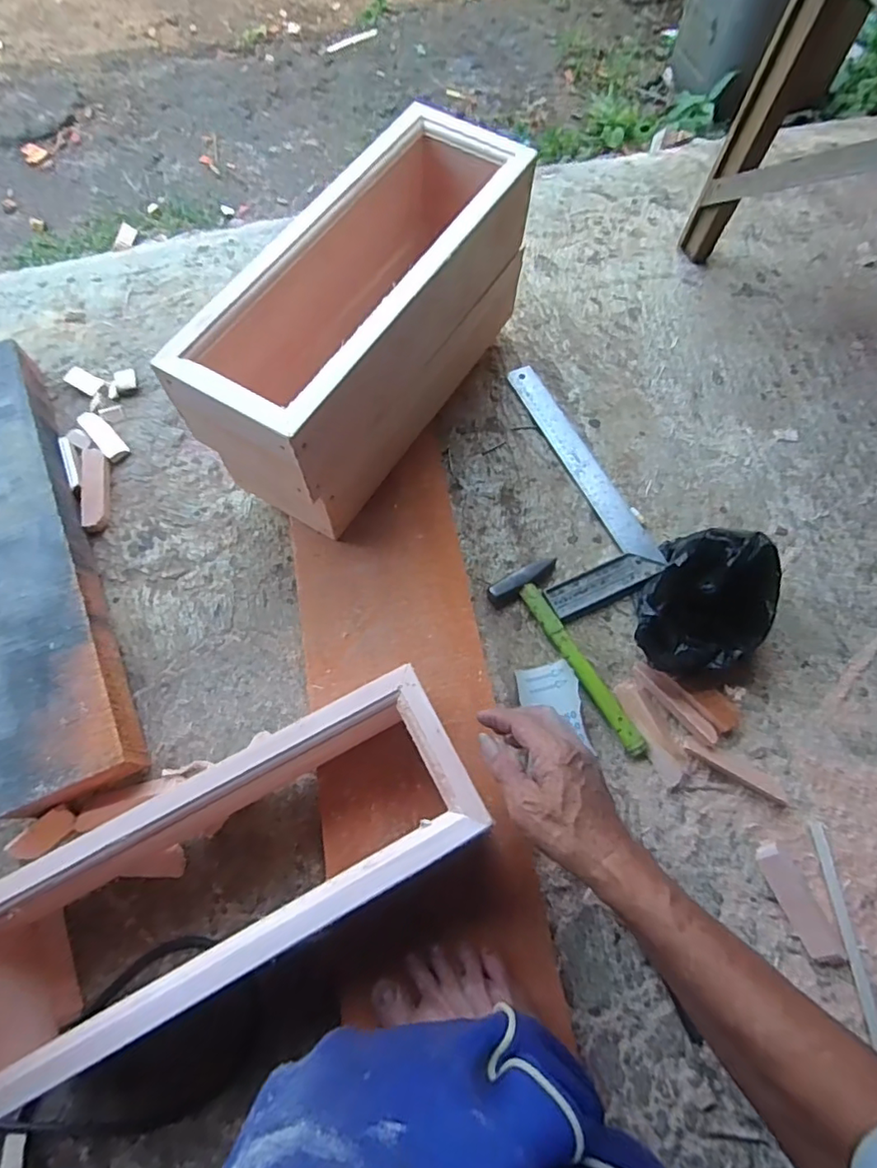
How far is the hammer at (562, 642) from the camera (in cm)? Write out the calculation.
Edges: (537, 561), (635, 759)
True span across the line of sight ≈ 24.9 cm
Span in pixels = √((635 − 537)² + (759 − 561)²) = 221 px
Focal length ≈ 560 px
Distance from the camera = focal length × true span ÷ span in pixels = 560 × 24.9 ÷ 221 = 63.1 cm
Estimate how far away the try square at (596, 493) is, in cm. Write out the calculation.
Edges: (508, 375), (649, 582)
True span across the line of sight ≈ 32.5 cm
Span in pixels = √((649 − 508)² + (582 − 375)²) = 250 px
Distance from the camera = focal length × true span ÷ span in pixels = 560 × 32.5 ÷ 250 = 72.8 cm
